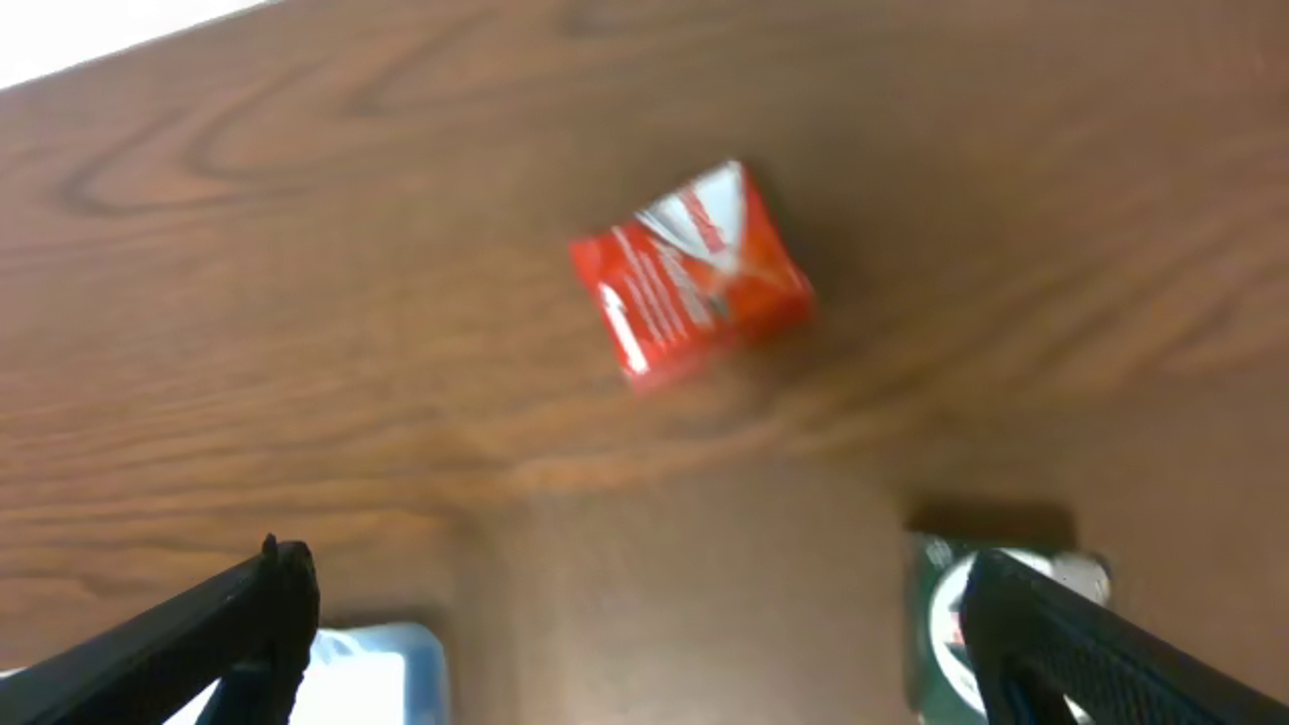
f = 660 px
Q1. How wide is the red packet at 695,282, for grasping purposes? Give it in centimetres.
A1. About 7.9cm across.

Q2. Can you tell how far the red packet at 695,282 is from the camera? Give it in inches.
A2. About 10.5in.

